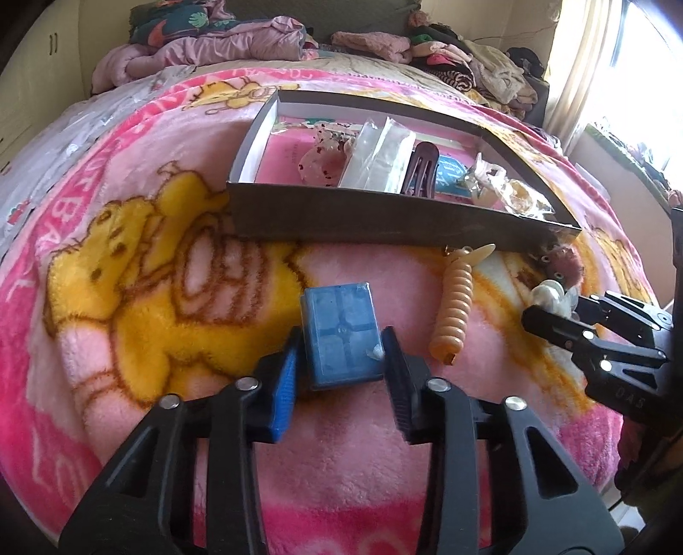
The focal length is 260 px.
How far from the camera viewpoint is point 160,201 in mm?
161

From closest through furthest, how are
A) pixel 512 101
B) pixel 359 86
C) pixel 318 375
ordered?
1. pixel 318 375
2. pixel 359 86
3. pixel 512 101

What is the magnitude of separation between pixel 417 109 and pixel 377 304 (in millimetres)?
295

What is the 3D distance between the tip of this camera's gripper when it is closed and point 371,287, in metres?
0.035

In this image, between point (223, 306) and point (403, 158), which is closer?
point (223, 306)

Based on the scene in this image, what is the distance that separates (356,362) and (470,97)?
1775mm

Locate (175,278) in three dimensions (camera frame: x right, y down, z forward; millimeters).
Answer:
(-91, 3, 124)

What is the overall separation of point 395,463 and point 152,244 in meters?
0.181

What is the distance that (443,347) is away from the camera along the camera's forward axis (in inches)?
4.58

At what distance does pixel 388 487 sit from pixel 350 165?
7.35 inches

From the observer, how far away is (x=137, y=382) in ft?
0.278

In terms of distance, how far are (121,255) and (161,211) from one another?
0.046 m

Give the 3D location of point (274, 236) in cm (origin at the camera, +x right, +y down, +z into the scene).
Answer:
(-4.0, -2.2, 15.4)

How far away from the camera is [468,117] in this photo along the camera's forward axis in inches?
19.33

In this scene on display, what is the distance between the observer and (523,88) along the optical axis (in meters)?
1.105

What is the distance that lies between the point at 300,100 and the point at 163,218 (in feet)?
0.744

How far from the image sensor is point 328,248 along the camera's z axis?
15.9cm

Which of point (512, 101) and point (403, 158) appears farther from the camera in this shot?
point (512, 101)

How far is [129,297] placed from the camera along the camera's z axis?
0.355 ft

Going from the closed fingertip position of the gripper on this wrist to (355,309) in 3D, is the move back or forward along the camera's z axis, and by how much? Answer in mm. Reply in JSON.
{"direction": "back", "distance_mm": 22}

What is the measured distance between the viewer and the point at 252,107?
0.310m

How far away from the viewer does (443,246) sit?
17.2 centimetres

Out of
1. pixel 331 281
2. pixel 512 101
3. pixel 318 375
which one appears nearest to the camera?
pixel 318 375

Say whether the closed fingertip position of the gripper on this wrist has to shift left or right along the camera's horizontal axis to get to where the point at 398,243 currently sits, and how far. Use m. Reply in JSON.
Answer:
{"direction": "right", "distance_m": 0.038}

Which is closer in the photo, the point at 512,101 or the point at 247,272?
the point at 247,272

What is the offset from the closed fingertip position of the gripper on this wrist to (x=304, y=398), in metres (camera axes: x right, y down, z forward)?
(-0.016, 0.021, -0.024)

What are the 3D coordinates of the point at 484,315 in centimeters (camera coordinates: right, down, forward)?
(8.8, 2.6, 14.2)
